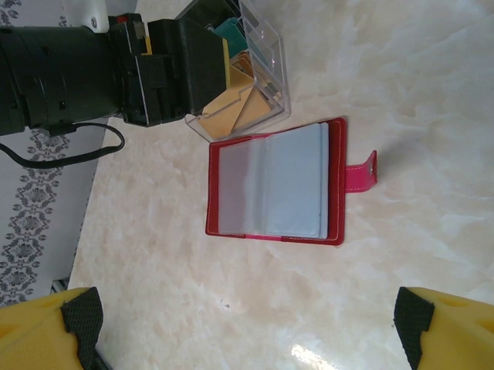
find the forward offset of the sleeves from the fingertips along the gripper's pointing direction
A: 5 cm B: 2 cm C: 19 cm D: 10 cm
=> C
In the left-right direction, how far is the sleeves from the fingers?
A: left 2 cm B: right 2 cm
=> B
